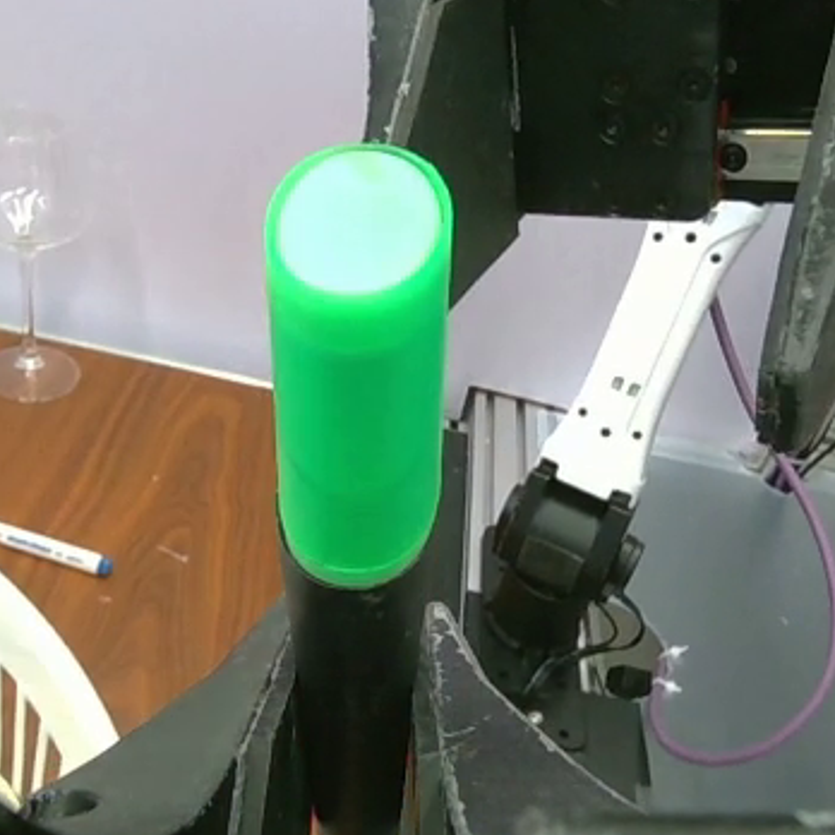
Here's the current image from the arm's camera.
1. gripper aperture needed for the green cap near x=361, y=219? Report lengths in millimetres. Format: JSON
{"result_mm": 14}
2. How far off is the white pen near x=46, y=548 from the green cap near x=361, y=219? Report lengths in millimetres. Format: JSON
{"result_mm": 620}
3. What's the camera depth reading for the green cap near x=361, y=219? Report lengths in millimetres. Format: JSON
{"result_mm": 72}
